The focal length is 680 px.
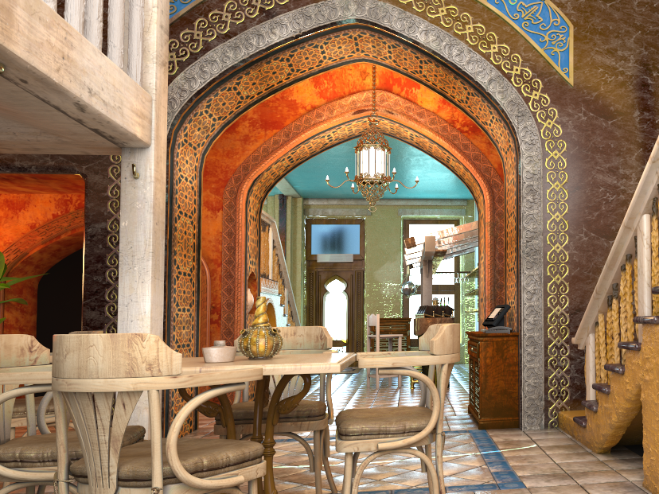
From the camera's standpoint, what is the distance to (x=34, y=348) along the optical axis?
4.01 m

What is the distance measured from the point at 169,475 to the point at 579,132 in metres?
5.87

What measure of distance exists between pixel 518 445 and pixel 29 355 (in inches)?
157

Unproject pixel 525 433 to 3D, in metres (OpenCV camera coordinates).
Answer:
(1.99, 1.92, 6.67)

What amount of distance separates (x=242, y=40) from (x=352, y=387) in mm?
6929

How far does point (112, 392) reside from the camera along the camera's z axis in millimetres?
2806

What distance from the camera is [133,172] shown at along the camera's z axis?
535 cm

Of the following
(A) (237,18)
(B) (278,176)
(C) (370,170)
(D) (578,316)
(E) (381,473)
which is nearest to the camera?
(E) (381,473)

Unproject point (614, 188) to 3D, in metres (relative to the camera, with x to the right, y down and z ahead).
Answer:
(3.08, -0.68, 7.07)

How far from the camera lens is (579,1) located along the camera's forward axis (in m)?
7.34

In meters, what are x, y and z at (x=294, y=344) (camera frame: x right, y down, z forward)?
(-0.23, 0.70, 5.02)

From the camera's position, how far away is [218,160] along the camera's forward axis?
10902 mm

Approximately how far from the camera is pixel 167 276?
7.52 metres

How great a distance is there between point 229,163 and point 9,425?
290 inches

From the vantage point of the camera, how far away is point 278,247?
45.0 ft

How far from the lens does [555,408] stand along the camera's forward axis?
22.6 feet

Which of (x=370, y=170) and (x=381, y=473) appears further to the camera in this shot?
(x=370, y=170)

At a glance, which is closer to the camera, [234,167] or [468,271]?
[234,167]

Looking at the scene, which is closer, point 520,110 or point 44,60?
point 44,60

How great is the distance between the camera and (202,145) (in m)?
8.51

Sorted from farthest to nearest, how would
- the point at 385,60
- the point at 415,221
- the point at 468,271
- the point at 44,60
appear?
the point at 415,221, the point at 468,271, the point at 385,60, the point at 44,60

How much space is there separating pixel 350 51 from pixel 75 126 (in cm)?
412

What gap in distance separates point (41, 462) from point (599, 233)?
5.61 meters
